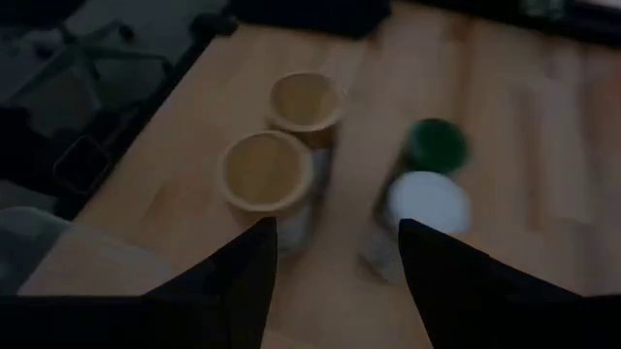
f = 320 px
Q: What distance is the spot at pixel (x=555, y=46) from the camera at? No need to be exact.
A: The spot at pixel (x=555, y=46) sits about 45 centimetres away.
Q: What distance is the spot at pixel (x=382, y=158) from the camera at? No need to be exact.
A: The spot at pixel (x=382, y=158) sits about 34 centimetres away.
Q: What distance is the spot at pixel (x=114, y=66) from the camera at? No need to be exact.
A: The spot at pixel (x=114, y=66) sits about 159 centimetres away.
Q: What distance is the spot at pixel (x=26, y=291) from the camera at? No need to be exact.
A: The spot at pixel (x=26, y=291) sits about 26 centimetres away.
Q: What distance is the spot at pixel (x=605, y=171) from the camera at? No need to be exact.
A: The spot at pixel (x=605, y=171) sits about 34 centimetres away.
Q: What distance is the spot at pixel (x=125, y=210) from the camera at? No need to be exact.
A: The spot at pixel (x=125, y=210) sits about 30 centimetres away.
